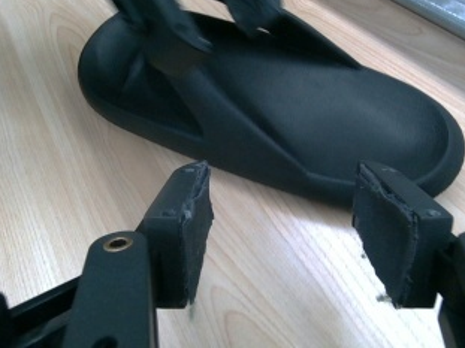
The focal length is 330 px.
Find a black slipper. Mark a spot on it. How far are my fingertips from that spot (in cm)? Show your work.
Where the fingertips would meet: pixel (282, 187), depth ~ 11.2 cm
Black slipper: pixel (314, 102), depth ~ 18.9 cm
Forward = object depth - fingertip depth = 18.9 - 11.2 = 7.7 cm
Right of the fingertips ~ 2.5 cm
Down from the fingertips ~ -4.5 cm
Straight-line distance = sqrt(forward**2 + right**2 + down**2) = sqrt(7.7**2 + 2.5**2 + (-4.5)**2) = 9.3 cm
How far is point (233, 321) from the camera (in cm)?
16.4
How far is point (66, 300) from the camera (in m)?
0.06
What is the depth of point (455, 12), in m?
0.24
